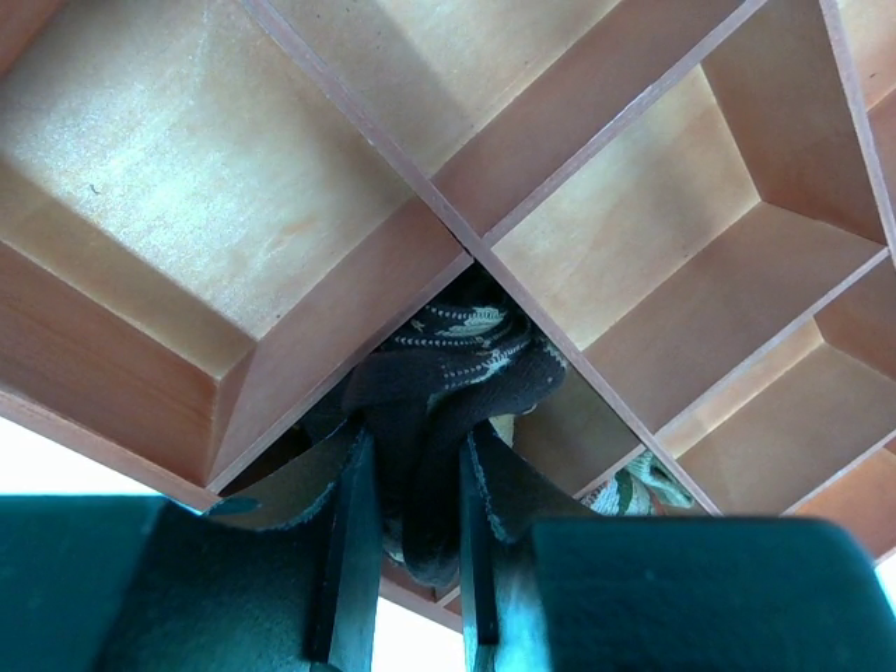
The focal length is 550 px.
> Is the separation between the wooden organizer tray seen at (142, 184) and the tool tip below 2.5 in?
no
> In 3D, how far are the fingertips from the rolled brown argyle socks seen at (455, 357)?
1.1 in
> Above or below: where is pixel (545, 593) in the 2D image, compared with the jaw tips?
below
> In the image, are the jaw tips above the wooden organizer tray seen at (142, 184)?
no
